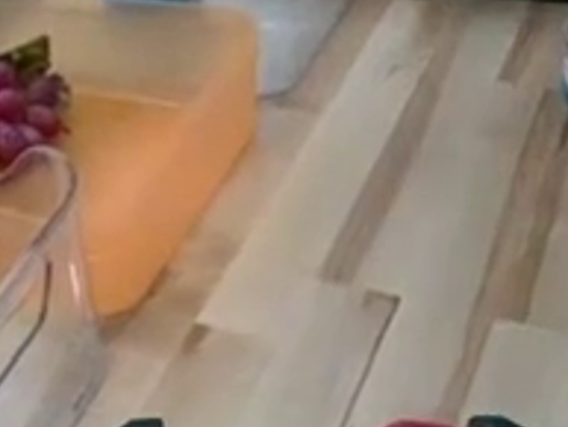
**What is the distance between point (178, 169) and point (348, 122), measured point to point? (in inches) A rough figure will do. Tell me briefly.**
Approximately 5 in.

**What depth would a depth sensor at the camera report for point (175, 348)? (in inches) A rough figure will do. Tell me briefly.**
Looks like 17 in.

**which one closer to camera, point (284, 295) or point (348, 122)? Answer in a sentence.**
Point (284, 295) is nearer the lens.

